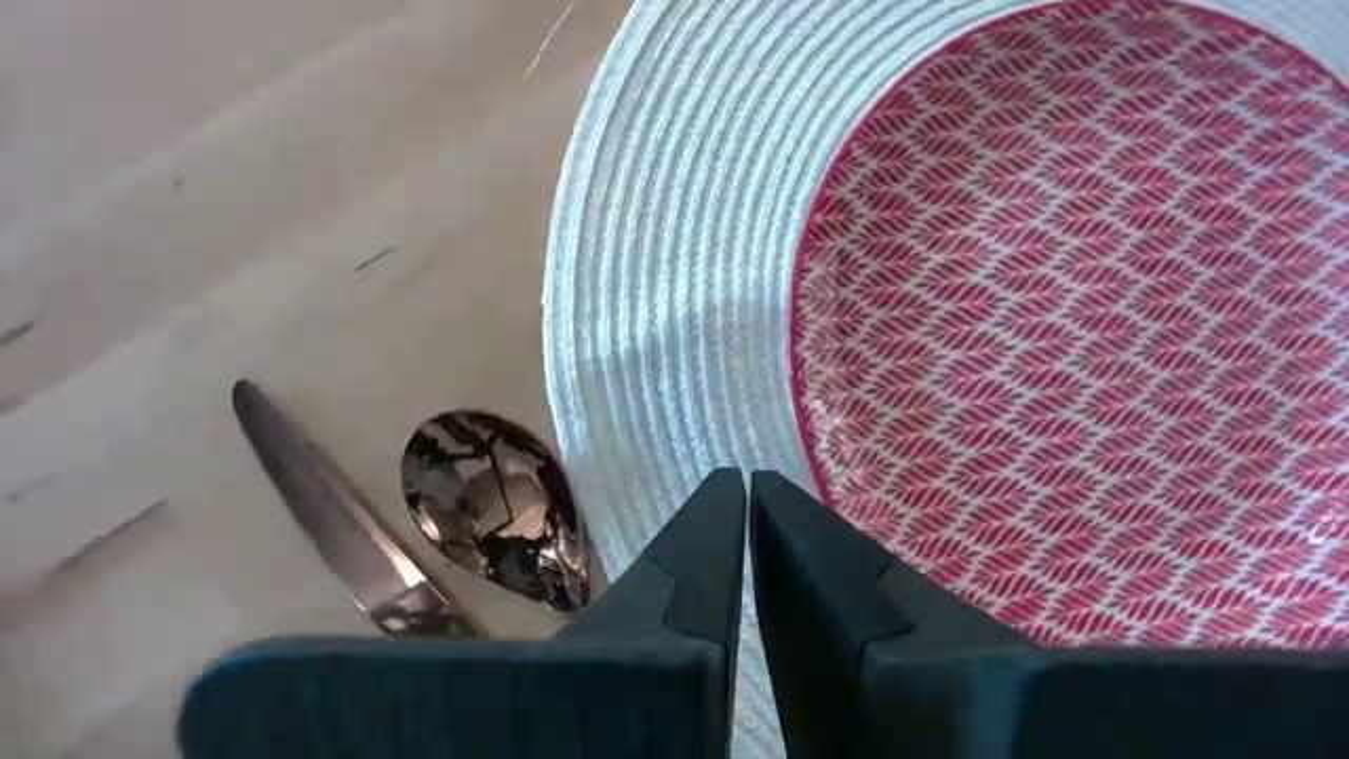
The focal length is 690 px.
Side to side, the width of the spoon is about 56 millimetres.
Along the camera's viewing axis, the knife is 195 millimetres out.
